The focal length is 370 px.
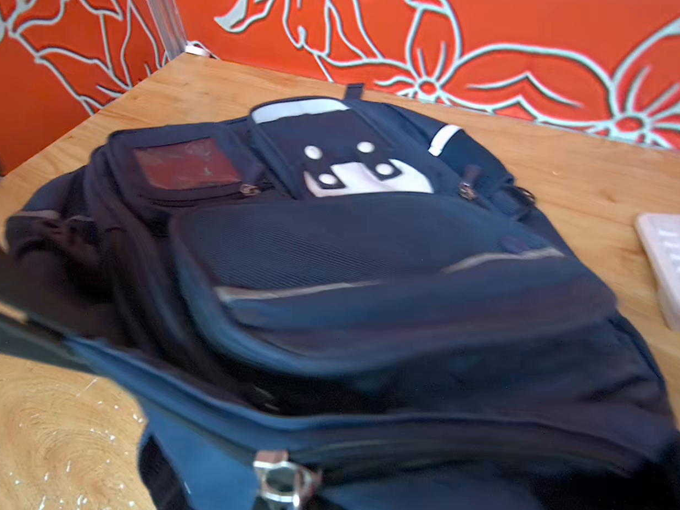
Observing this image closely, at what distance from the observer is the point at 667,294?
0.307m

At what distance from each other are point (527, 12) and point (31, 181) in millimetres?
661

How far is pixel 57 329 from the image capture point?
104mm

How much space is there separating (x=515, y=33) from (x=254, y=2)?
38.9cm

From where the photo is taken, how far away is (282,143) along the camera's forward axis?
0.341m

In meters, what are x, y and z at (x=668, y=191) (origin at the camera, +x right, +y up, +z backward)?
(0.309, 0.055, -0.395)

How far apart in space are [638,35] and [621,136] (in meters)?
0.101

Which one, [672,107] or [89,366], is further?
[672,107]

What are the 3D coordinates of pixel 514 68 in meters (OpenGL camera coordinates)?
(0.206, 0.210, -0.483)

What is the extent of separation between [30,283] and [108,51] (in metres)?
0.699

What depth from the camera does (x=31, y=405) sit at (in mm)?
282

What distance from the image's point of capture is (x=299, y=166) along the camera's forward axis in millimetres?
325

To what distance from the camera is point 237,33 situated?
2.118ft

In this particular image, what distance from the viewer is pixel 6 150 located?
0.525 m

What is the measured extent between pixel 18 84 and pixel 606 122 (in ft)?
2.633

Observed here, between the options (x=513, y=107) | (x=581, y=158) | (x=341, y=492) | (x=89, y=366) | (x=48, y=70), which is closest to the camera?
(x=341, y=492)

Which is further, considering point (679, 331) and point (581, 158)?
point (581, 158)

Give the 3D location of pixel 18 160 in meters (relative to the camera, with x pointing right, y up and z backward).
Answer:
(-0.519, 0.144, -0.542)

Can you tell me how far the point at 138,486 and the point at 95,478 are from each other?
0.036 meters

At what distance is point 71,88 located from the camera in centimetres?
58.4

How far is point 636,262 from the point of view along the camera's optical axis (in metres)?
0.348

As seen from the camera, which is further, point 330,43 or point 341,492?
point 330,43

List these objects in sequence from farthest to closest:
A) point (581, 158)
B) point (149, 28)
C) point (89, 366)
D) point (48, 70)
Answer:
point (149, 28), point (48, 70), point (581, 158), point (89, 366)
